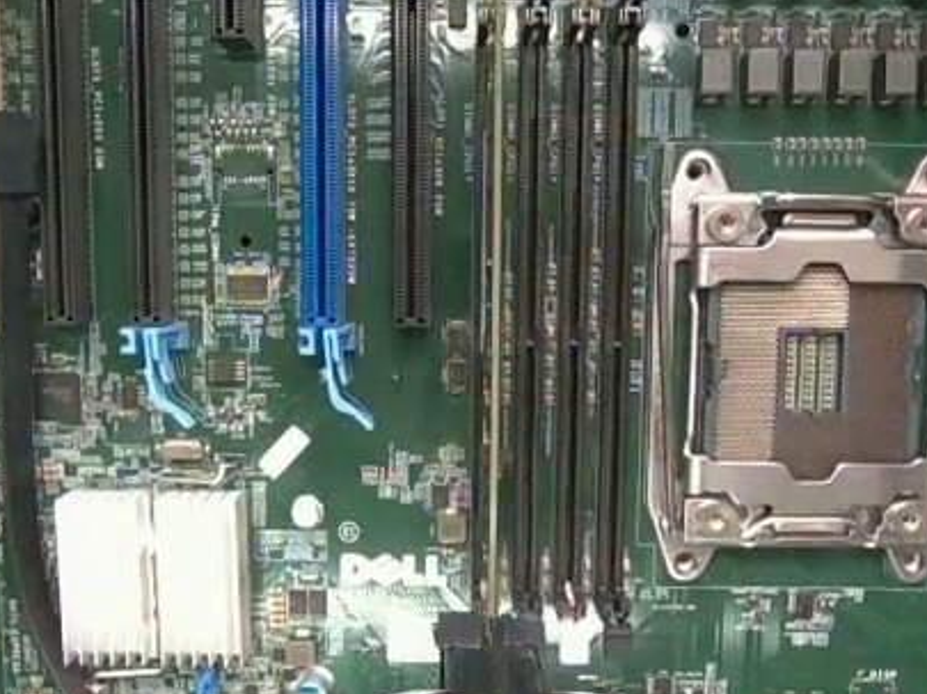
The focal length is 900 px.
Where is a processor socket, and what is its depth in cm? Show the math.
Position in the image: (815, 317)
Edge pixels: (807, 545), (817, 194)
Apparent size = √((817 - 807)² + (545 - 194)²) = 351 px
Real size ≈ 8.3 cm
Distance from the camera = focal length × real size / apparent size = 900 × 8.3 / 351 = 21.3 cm
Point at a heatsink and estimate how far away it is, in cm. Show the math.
Position in the image: (149, 562)
Edge pixels: (58, 578), (248, 578)
Apparent size = 248 - 58 = 190 px
Real size ≈ 4.5 cm
Distance from the camera = focal length × real size / apparent size = 900 × 4.5 / 190 = 21.3 cm
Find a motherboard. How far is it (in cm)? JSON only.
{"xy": [520, 243], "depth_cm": 21.2}
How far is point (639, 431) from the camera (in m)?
0.217
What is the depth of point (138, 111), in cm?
20.7
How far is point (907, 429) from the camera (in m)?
0.215
